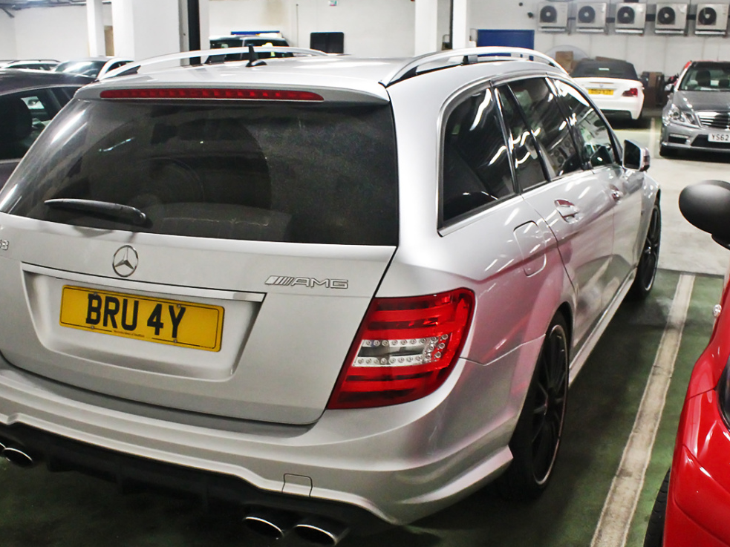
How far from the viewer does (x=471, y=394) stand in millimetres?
1863

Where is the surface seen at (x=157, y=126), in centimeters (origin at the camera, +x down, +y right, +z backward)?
(-38, -54, -207)

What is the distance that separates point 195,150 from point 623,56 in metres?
24.9

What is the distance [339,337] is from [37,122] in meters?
2.64

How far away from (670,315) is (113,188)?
342 centimetres

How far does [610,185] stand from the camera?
3.24 metres

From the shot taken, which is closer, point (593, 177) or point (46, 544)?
point (46, 544)

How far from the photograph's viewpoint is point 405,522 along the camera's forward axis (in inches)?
72.1

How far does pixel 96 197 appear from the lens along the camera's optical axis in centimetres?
202

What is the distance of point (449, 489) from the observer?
188 centimetres

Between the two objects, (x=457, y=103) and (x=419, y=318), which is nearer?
(x=419, y=318)

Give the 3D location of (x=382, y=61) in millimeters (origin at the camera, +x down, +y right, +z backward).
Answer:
(-633, 54, -2377)

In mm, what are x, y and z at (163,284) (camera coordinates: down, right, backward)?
(26, -461, -1825)

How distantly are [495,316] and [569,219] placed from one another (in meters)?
0.81

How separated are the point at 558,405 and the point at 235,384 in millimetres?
1246

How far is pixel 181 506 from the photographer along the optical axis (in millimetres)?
2511

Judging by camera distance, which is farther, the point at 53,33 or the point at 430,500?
the point at 53,33

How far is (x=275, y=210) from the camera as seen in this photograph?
183 cm

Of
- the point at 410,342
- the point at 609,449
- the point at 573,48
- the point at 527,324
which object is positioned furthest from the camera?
the point at 573,48

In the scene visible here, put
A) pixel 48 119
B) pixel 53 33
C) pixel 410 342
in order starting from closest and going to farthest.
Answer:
pixel 410 342 < pixel 48 119 < pixel 53 33

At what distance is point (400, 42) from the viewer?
2667cm

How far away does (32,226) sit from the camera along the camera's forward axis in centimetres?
205

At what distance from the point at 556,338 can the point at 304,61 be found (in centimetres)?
117
